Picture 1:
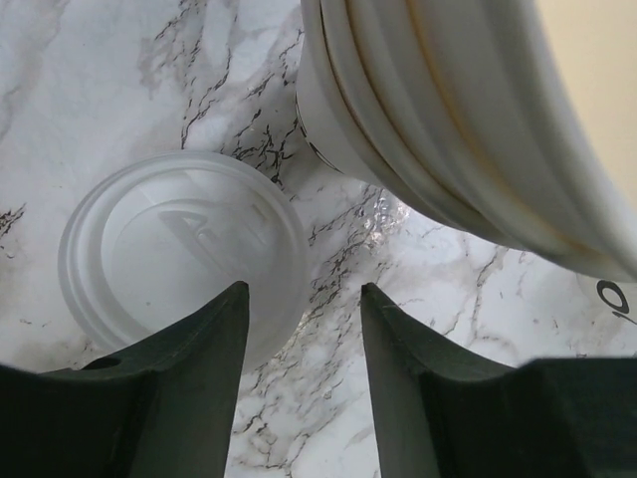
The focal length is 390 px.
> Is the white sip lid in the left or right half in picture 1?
Left.
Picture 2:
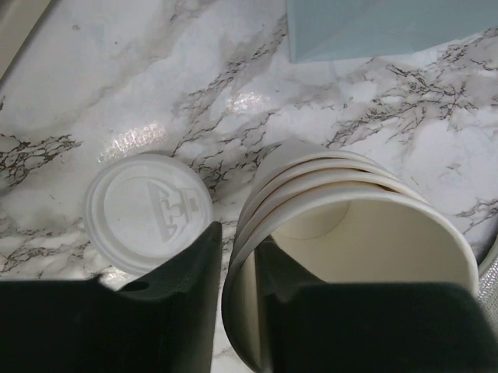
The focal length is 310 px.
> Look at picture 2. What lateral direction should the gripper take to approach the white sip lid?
Left.
